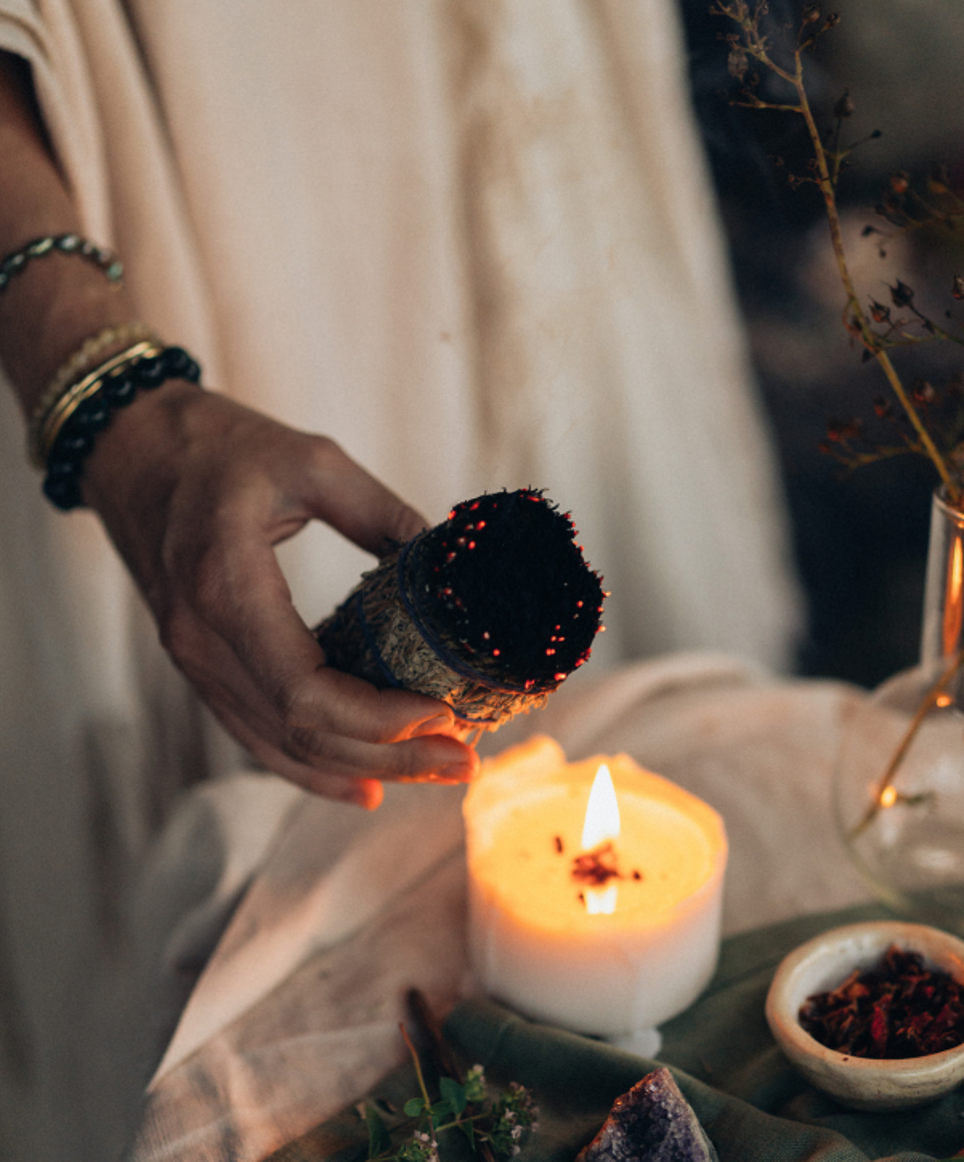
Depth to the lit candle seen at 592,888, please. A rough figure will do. around 43 centimetres
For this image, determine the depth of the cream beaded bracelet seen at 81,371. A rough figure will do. around 47 centimetres
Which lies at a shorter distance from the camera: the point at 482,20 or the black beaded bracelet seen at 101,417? the black beaded bracelet seen at 101,417
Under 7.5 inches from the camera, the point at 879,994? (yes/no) no
